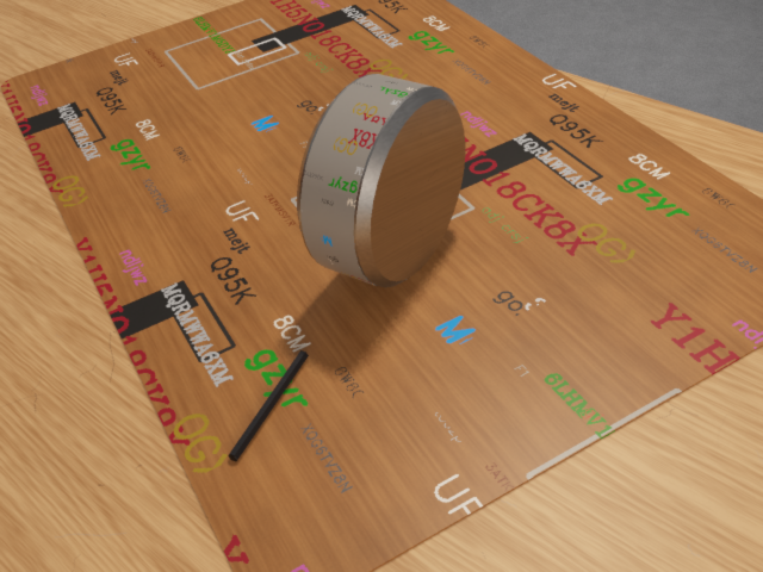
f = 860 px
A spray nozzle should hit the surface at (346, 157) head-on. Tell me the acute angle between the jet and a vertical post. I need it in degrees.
43°.
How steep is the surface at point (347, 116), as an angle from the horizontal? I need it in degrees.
20°.
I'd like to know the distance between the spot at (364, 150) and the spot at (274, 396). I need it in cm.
10.0 cm.
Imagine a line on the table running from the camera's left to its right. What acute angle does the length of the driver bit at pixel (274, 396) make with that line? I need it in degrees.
65°.
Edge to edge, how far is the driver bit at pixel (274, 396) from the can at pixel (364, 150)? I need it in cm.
3.6 cm.
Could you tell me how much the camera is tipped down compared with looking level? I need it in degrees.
43°.
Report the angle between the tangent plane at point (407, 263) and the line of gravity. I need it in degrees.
0°.
